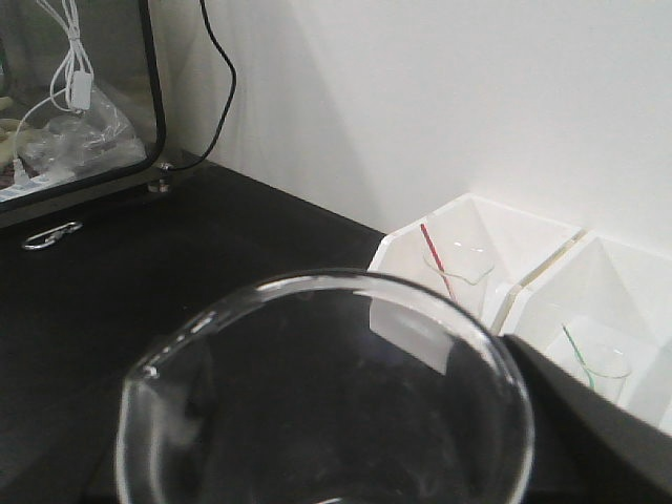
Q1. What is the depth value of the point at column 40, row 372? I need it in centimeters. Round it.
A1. 56 centimeters

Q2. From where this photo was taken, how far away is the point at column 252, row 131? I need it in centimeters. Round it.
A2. 101 centimeters

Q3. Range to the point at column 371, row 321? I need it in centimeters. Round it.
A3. 11 centimeters

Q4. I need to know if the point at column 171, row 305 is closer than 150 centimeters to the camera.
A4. yes

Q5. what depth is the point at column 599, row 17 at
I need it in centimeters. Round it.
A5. 56 centimeters

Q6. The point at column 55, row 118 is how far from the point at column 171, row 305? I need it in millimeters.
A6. 386 millimeters

